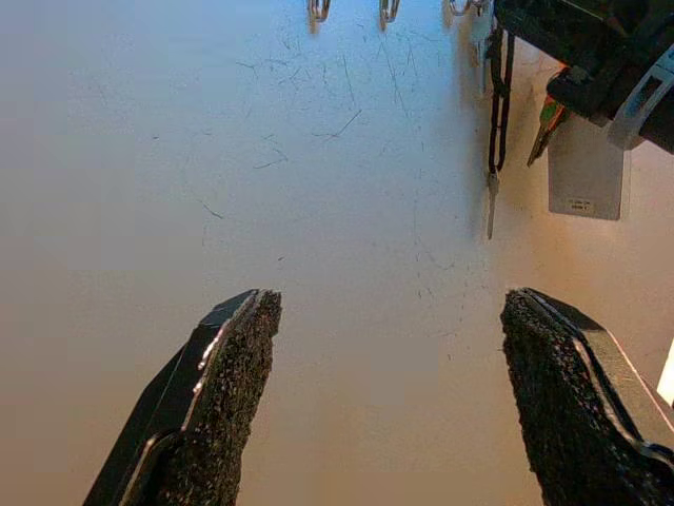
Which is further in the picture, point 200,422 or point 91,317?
point 91,317

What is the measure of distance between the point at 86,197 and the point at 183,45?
0.308ft

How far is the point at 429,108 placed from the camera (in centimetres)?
26.4

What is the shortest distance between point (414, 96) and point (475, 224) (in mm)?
102

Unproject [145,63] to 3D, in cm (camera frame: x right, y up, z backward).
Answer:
(-9.5, 9.5, -21.2)

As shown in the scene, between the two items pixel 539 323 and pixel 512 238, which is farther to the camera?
pixel 512 238

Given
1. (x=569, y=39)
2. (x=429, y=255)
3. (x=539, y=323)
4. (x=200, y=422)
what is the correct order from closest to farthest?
(x=200, y=422), (x=539, y=323), (x=569, y=39), (x=429, y=255)

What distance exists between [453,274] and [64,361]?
0.260m

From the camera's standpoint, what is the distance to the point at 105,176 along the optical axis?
0.744ft

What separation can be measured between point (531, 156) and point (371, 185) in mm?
119

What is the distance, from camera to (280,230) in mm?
267

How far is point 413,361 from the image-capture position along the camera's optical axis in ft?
1.115

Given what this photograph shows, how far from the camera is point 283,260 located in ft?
0.902

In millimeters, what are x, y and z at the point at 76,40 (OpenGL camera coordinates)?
(-122, 100, -201)

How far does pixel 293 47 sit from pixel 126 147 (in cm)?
10.2

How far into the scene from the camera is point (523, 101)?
28.0 cm

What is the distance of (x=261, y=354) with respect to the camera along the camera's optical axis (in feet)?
0.339

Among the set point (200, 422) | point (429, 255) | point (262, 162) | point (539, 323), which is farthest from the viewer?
point (429, 255)

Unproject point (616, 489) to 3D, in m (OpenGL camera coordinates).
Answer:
(0.042, -0.035, -0.065)

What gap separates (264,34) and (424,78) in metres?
0.096

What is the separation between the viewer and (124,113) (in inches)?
8.59

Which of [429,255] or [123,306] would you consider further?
[429,255]

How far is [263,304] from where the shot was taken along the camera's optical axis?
102 mm
